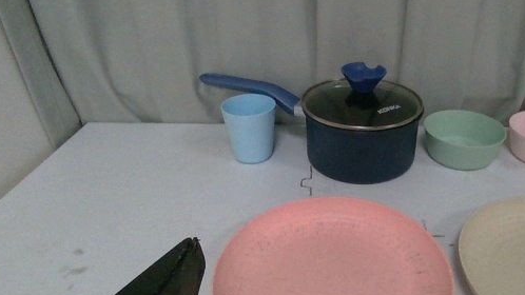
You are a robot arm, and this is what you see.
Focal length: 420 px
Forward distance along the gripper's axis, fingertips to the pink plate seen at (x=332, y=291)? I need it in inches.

8.5

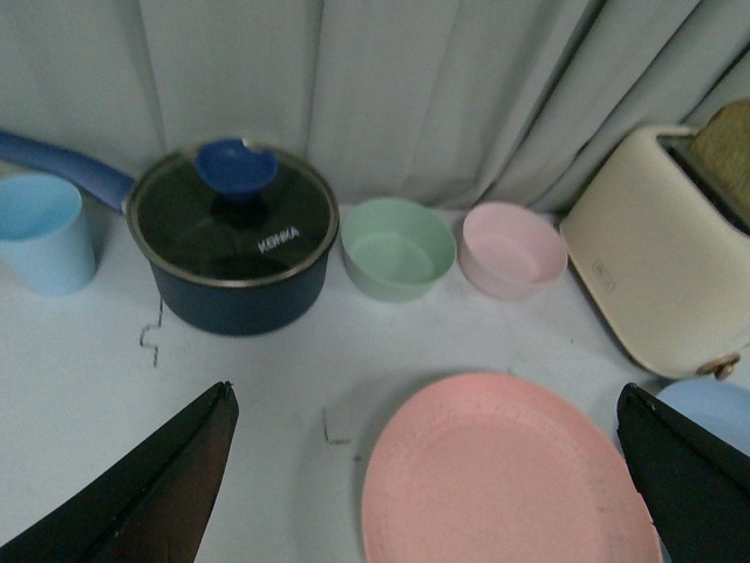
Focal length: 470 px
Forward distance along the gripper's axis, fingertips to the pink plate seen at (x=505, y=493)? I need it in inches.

6.3

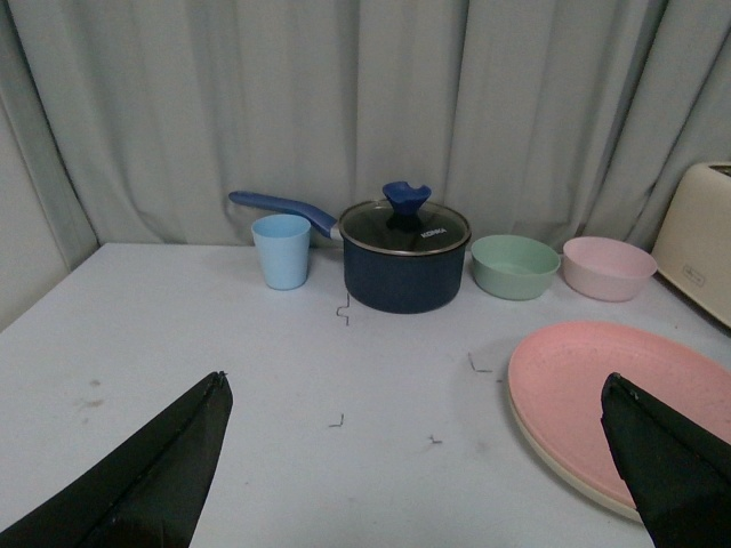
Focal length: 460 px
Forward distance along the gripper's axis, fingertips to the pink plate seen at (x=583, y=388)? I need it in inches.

10.2

